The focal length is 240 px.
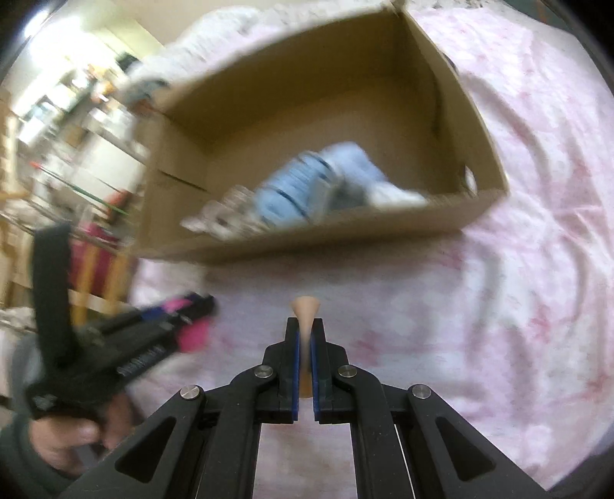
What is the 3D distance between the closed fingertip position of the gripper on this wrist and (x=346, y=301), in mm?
50

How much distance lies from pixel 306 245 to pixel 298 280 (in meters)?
0.035

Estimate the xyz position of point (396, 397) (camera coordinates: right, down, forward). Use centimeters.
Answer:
(3.0, 4.3, 6.5)

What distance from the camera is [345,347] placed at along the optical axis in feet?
0.528

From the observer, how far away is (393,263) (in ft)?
0.534

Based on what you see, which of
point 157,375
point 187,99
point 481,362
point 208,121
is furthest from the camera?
point 208,121

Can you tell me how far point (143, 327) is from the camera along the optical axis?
0.134 meters

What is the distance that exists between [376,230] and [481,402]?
0.133 metres

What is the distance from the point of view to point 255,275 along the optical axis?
0.214 metres

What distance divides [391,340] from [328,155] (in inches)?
5.15

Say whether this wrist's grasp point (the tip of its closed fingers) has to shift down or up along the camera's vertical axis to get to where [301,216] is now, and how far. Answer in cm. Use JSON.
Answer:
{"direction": "up", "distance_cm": 6.9}

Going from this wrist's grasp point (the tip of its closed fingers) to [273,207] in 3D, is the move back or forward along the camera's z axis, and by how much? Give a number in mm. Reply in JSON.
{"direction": "forward", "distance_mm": 24}

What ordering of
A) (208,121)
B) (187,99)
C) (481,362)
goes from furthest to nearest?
(208,121), (187,99), (481,362)

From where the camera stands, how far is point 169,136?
214 mm

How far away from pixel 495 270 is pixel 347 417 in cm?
14.1

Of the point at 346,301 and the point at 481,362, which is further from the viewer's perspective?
the point at 346,301

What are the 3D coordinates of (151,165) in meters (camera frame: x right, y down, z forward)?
(-0.163, -0.107, 0.197)

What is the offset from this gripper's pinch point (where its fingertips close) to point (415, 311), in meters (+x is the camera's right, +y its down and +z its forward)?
(0.072, -0.007, 0.013)

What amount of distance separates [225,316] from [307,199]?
0.452 ft

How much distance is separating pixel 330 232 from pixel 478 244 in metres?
0.119

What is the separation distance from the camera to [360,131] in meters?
0.204

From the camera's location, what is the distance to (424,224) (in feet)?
0.412

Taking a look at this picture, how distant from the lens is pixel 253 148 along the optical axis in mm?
257

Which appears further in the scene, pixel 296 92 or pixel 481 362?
pixel 296 92

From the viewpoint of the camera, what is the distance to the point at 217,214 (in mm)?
229

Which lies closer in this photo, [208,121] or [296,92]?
[296,92]

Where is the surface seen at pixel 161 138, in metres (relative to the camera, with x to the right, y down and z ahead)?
(-0.164, -0.146, 0.205)
